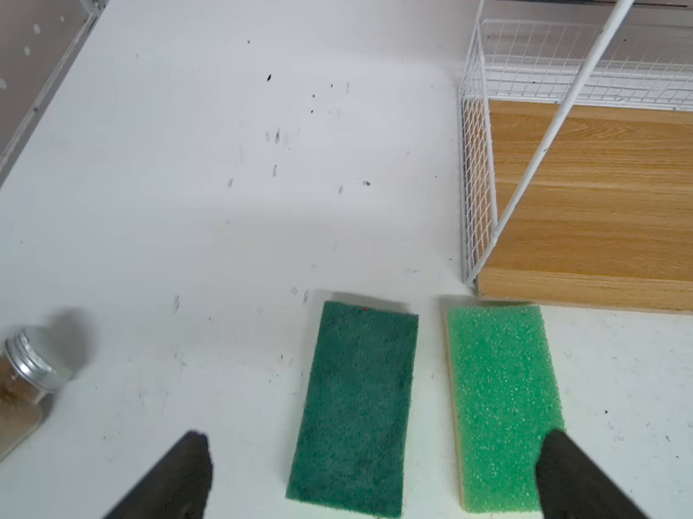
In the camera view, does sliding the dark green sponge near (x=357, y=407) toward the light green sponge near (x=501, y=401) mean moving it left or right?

right

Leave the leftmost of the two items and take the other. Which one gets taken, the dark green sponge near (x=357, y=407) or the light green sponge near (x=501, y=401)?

the light green sponge

